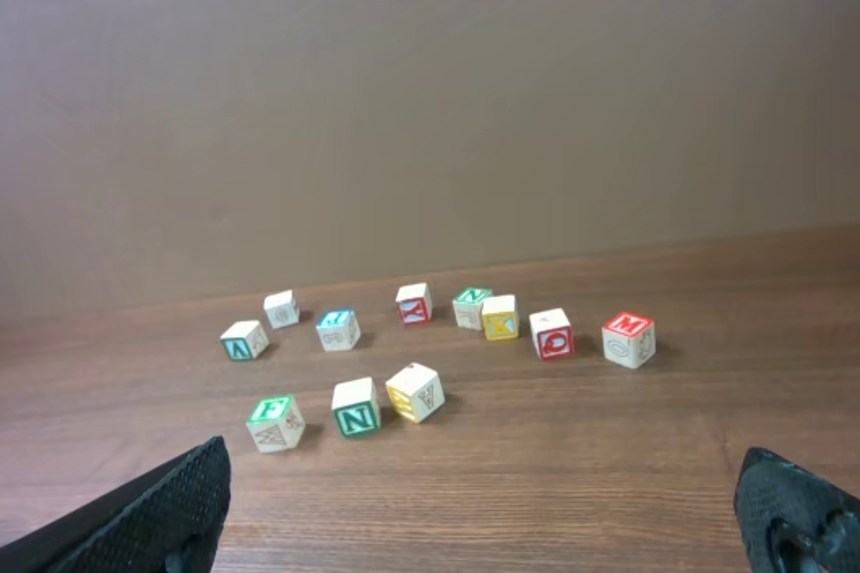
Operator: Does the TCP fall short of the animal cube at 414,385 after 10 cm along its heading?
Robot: yes
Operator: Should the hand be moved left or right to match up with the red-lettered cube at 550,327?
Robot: right
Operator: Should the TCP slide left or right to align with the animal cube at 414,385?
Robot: left
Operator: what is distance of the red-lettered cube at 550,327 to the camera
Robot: about 44.0 cm
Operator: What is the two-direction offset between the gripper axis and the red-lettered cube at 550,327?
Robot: right 5.4 cm, down 14.8 cm
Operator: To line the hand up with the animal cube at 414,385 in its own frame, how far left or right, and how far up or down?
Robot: left 5.4 cm, down 16.8 cm
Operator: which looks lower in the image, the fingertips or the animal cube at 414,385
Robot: the fingertips
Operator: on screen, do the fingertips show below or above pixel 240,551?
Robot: above
